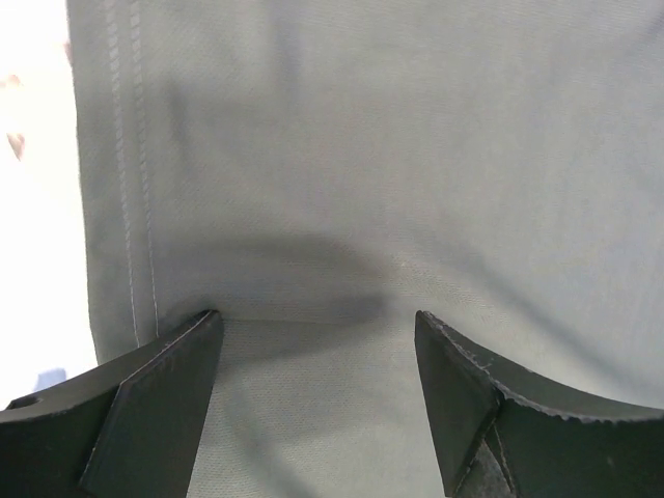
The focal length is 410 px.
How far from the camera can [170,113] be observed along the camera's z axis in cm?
12.8

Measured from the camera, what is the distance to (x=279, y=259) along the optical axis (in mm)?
151

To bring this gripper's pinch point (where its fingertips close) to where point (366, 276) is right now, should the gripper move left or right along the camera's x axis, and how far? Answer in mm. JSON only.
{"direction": "right", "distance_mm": 19}

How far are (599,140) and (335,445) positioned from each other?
179 mm

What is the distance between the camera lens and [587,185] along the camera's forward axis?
18.1 cm

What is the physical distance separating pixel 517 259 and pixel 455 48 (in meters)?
0.093

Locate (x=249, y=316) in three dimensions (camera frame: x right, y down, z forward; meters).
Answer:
(-0.034, 0.024, 0.153)

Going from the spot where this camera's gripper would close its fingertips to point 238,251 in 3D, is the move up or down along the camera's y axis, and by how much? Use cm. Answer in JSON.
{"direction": "up", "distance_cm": 2.5}

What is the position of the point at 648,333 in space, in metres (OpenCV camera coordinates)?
(0.171, 0.045, 0.220)

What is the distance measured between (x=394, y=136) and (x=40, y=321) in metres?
0.138

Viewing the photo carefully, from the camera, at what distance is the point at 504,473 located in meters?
0.072

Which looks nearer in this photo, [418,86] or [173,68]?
[173,68]

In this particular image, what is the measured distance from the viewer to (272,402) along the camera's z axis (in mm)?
165

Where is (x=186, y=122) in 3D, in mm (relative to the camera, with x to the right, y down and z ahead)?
(-49, -42, 130)

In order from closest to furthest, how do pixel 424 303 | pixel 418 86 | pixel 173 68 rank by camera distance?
pixel 173 68, pixel 418 86, pixel 424 303

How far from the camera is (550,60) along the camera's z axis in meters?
0.160

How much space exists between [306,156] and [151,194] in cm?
5.4

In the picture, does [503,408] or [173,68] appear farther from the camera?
[173,68]

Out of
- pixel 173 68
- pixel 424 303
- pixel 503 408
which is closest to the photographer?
pixel 503 408

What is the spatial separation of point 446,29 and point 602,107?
0.268 feet

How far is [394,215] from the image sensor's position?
0.521 feet

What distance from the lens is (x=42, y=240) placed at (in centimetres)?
12.8

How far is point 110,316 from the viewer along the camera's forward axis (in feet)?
0.457

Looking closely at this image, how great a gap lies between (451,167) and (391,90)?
39mm

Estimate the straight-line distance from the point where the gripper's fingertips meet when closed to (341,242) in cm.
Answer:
3.1

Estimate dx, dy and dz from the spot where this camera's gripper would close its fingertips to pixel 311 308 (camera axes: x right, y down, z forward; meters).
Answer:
(-0.002, -0.002, 0.011)
